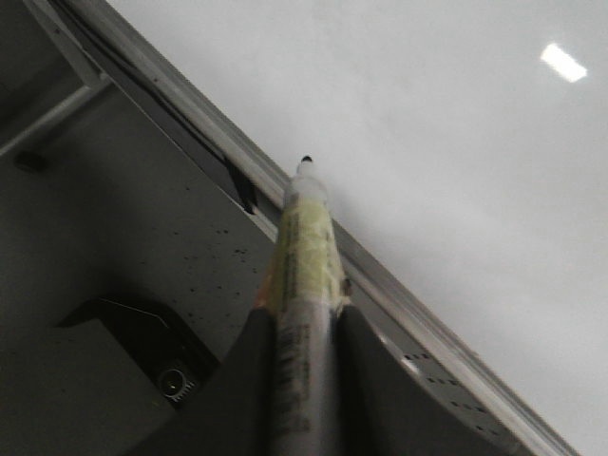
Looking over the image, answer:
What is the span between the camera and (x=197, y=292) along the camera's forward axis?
1111 millimetres

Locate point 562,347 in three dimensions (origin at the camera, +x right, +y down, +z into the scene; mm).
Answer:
(120, 61, 220)

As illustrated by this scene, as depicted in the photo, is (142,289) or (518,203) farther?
(142,289)

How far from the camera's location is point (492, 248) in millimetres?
222

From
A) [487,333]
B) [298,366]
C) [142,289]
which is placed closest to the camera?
[298,366]

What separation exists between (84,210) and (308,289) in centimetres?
118.7

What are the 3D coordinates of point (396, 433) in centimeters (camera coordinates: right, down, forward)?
(1.2, 3.0, 6.5)

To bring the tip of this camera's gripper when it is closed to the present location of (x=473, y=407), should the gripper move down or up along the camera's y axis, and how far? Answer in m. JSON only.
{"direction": "down", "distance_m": 0.072}

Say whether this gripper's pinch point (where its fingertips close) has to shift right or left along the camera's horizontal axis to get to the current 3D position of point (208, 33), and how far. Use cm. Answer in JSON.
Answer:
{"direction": "left", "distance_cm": 5.9}

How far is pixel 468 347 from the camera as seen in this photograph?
0.819 ft

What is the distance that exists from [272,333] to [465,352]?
0.182 metres

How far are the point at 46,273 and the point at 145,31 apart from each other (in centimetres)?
99.2

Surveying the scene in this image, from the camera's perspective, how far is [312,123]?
256mm

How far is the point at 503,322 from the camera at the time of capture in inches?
9.17

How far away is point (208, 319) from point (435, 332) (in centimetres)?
90.7

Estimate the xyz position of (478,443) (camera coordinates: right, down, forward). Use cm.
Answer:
(2.3, 3.0, 6.3)

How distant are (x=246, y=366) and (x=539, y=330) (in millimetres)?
186

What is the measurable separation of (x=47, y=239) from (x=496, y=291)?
115.8 cm

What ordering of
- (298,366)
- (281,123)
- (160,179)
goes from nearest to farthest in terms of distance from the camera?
(298,366), (281,123), (160,179)

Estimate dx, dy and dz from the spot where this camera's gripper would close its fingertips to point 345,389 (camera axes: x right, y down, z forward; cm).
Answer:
(0.7, 0.1, -2.7)

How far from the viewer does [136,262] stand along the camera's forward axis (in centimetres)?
112.8

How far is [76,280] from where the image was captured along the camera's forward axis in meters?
1.109

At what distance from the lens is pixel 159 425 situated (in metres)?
0.766

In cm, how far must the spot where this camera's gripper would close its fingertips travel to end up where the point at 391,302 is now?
15.3

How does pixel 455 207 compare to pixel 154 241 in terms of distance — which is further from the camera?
pixel 154 241

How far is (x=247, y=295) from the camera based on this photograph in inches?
43.76
